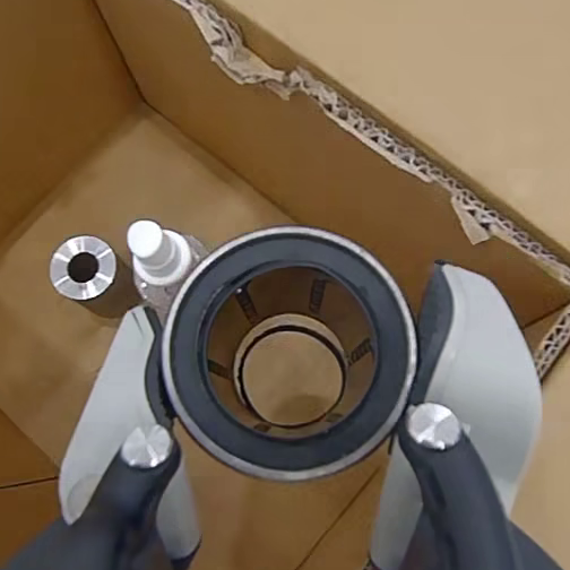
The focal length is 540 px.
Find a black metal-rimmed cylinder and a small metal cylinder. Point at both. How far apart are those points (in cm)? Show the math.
Black metal-rimmed cylinder: pixel (287, 354), depth ≈ 33.8 cm
Small metal cylinder: pixel (86, 270), depth ≈ 31.7 cm
Gap in the image plane ≈ 12.8 cm
Depth gap = 33.8 - 31.7 = 2.1 cm
Distance = √(gap in the image plane² + depth gap²) = √(12.8² + 2.1²) = 13.0 cm
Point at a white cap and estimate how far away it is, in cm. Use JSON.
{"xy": [162, 255], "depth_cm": 22.1}
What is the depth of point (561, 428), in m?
0.18
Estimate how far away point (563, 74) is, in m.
0.20
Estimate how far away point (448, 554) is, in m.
0.07
